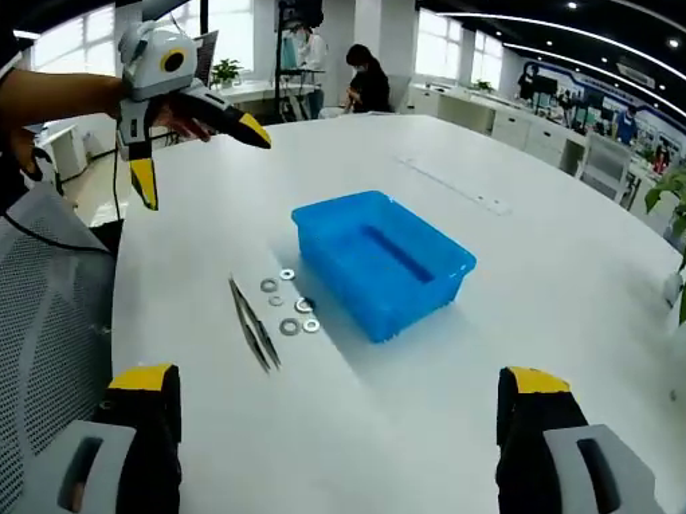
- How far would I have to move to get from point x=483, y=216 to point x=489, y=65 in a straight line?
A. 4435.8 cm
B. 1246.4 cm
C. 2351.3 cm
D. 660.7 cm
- D
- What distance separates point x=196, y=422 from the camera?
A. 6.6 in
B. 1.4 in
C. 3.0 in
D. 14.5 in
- A
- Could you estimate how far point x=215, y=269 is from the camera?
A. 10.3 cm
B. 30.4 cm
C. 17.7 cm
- B
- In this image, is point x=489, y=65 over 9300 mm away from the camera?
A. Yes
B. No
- B
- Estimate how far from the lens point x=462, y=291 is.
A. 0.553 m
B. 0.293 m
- B
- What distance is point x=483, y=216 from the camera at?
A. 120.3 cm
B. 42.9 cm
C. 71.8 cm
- B
